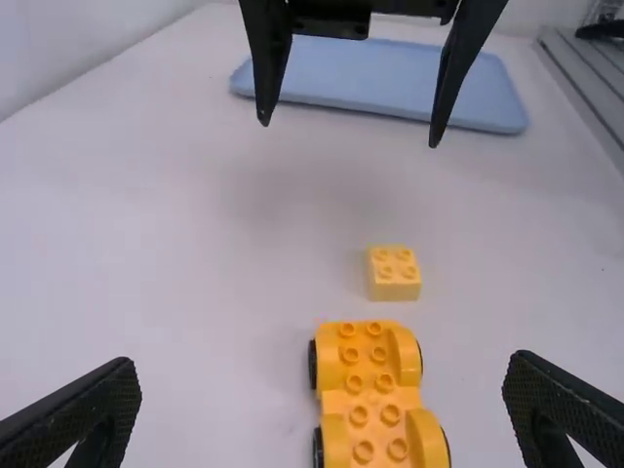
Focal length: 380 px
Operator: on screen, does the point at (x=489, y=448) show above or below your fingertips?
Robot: below
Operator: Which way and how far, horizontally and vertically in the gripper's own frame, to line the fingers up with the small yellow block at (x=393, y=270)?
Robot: right by 4.9 centimetres; down by 6.2 centimetres
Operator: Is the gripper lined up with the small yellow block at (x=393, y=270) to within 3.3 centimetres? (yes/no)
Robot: no
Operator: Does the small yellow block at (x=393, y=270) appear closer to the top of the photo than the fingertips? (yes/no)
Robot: yes
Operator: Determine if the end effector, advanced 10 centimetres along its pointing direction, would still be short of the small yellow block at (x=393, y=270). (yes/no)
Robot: yes
